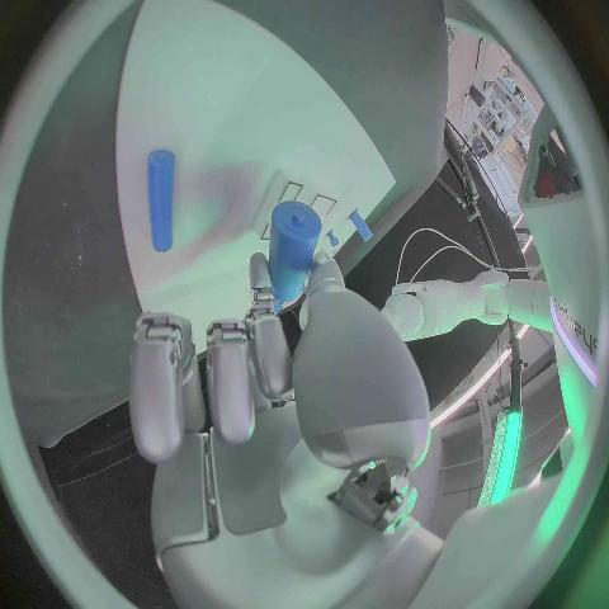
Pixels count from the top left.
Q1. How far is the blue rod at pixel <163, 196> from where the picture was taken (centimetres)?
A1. 6.4

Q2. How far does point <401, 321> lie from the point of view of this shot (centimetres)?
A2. 33.4

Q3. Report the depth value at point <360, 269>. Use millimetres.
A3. 718

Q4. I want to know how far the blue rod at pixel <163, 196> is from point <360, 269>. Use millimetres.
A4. 742

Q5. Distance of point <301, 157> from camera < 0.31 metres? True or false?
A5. true

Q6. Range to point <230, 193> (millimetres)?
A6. 110

